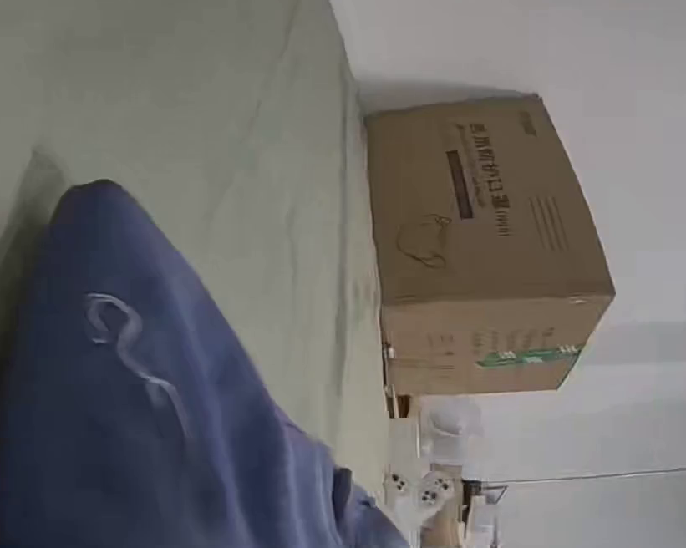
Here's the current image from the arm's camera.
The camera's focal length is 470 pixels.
Estimate depth: point [2, 264].
74 millimetres
the depth at point [579, 239]?
961 millimetres
Estimate the distance that separates point [297, 406] and point [2, 264].
207 millimetres
How far does point [270, 58] lie from the point of view of this shot?
313 millimetres
